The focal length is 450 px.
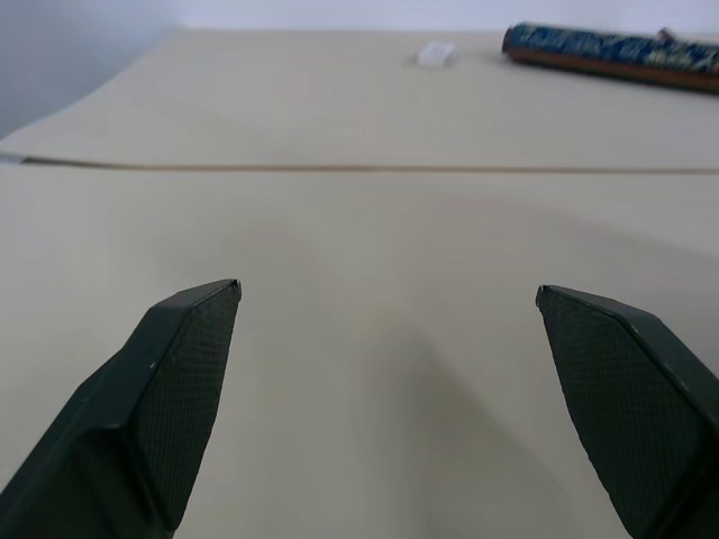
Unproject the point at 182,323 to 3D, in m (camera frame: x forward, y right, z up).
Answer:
(0.070, -0.028, -0.008)

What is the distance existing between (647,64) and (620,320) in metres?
0.436

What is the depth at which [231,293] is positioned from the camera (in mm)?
98

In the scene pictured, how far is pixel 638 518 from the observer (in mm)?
66

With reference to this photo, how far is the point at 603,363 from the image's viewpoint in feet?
0.247

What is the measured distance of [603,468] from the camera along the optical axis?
2.93 inches

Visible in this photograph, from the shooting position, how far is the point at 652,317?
0.237 ft

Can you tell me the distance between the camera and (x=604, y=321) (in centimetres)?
7.6

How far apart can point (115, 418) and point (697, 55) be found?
0.497 meters

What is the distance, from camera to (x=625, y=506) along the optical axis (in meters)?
0.069

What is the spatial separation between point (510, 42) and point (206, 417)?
49.0cm

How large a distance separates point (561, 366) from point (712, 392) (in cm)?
3.3

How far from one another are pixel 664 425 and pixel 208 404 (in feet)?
0.241

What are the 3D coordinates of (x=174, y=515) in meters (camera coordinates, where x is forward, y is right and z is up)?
(0.067, -0.028, -0.037)

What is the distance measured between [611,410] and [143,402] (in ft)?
0.237

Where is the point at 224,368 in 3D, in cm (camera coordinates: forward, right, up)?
(9.2, -2.8, -2.0)

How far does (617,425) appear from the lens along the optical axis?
71mm

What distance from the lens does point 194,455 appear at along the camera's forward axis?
0.244 ft
